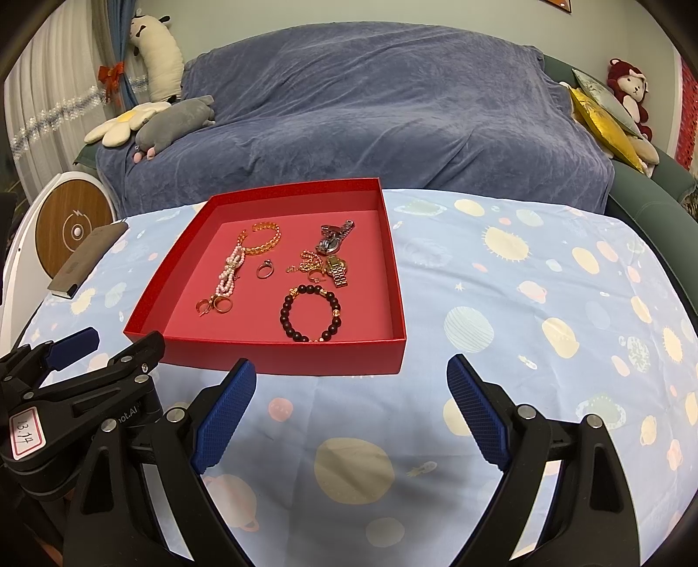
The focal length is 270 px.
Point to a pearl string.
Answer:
(229, 272)

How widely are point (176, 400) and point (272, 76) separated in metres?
1.351

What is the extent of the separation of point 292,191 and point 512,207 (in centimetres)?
33.9

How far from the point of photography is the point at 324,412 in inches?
7.03

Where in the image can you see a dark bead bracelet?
(311,311)

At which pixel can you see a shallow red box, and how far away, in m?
(262, 360), 0.183 m

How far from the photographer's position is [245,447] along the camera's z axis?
15.8 centimetres

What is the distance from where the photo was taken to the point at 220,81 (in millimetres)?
1035

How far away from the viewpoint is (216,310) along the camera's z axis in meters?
0.252

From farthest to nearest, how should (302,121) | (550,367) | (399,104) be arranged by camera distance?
1. (399,104)
2. (302,121)
3. (550,367)

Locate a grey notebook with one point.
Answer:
(87, 257)

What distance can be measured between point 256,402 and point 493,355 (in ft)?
0.643

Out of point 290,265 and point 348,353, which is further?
point 290,265

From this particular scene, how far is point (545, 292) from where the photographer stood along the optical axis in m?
0.237

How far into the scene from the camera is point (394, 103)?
2.921 ft

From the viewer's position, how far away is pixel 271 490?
0.136 metres

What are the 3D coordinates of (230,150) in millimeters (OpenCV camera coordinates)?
(-404, -454, 773)

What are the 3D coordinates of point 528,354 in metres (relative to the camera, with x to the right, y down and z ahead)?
(0.156, 0.062, 0.191)

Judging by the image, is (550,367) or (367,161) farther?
(367,161)

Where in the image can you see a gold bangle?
(266, 237)

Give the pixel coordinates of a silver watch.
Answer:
(333, 237)

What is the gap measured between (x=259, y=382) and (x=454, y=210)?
1.078ft

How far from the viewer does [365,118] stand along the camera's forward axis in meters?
0.761
